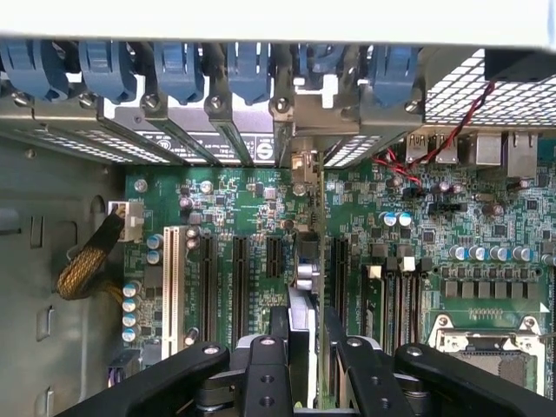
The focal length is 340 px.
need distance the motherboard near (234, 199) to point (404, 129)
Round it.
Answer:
approximately 13 cm
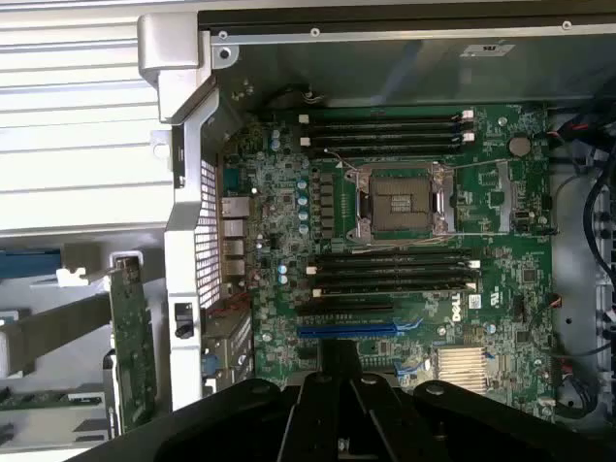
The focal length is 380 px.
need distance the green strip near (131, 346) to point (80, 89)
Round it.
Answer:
approximately 26 cm
